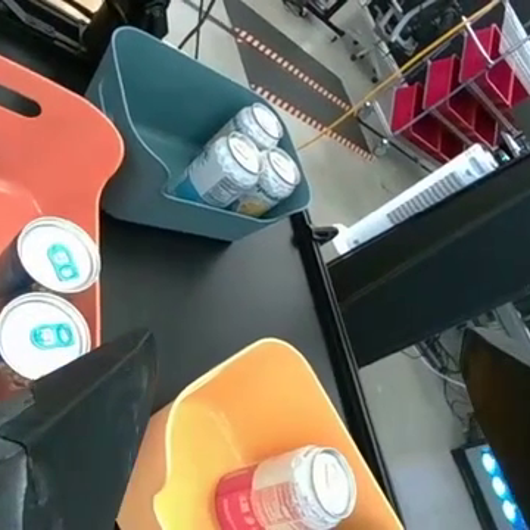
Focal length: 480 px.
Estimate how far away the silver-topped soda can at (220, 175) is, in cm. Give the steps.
Actual size: about 6.4 cm
Edge pixels: (198, 154), (240, 194)
Size in pixels = sqrt((240 - 198)^2 + (194 - 154)^2) = 58 px
Distance = focal length * actual size / size in pixels = 480 * 6.4 / 58 = 53.0 cm
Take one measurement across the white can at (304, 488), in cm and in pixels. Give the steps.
Actual size: about 12.3 cm
Edge pixels: (218, 488), (355, 488)
Size in pixels = 355 - 218 = 137 px
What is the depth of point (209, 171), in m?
0.532
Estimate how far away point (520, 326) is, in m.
2.621
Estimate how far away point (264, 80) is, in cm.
313.5
